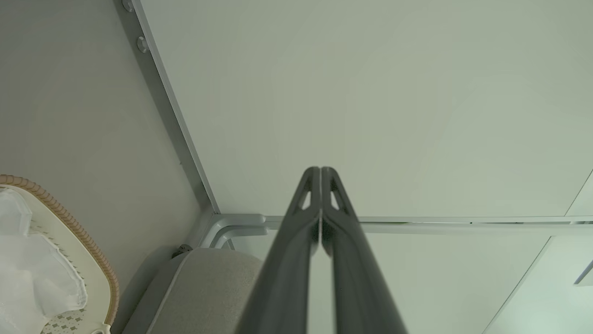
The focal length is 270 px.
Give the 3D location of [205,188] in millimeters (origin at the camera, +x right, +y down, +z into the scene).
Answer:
(-293, 68, 891)

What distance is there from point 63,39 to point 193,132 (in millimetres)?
335

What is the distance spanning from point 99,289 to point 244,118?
18.21 inches

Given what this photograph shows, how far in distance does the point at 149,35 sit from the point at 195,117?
0.213 meters

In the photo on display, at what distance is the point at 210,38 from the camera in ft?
1.957

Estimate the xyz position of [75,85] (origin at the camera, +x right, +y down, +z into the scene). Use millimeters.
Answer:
(-424, -157, 517)

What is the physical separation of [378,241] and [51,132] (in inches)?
35.49

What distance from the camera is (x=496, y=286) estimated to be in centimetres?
100.0

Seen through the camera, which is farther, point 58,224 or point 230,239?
point 230,239

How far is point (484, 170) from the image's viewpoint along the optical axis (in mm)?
700

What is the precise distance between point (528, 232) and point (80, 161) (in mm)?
1225

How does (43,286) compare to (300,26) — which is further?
(300,26)

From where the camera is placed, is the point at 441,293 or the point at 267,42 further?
the point at 441,293

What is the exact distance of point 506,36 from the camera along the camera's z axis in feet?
1.629

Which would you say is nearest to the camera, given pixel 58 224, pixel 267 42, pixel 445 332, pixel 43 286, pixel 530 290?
pixel 58 224

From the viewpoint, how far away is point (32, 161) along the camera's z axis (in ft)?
1.461

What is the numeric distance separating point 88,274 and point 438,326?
1.444 meters

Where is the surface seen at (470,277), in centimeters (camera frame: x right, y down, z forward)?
(66.9, 42.5, 98.3)

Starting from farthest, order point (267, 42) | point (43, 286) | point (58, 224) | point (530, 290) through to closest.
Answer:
point (530, 290) > point (267, 42) > point (43, 286) > point (58, 224)

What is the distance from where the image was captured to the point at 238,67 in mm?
628

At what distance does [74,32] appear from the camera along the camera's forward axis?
1.668 feet

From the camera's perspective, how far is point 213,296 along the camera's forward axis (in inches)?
23.81

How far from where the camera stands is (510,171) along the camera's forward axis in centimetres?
68.9
